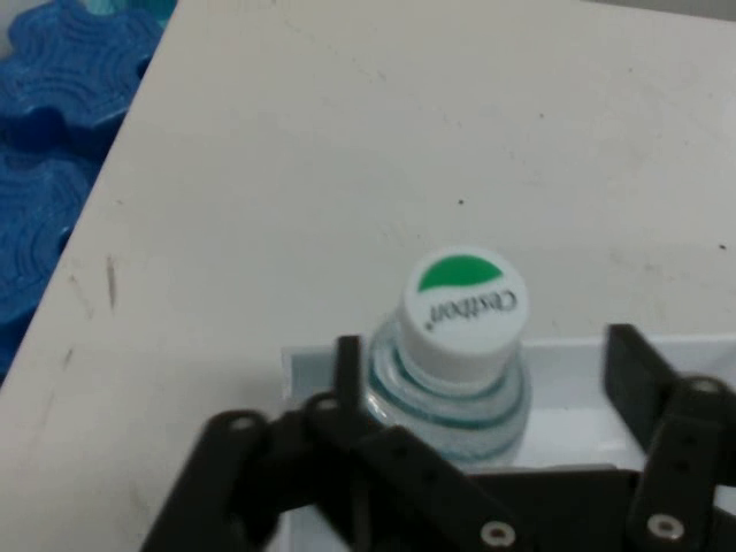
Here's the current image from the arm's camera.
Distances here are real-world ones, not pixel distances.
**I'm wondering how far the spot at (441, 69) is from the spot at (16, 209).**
11.4 inches

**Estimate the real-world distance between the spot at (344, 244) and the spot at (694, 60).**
11.3 inches

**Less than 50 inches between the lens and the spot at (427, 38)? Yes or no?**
Yes

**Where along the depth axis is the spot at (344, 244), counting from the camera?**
15.8 inches

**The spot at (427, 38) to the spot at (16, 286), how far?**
12.4 inches

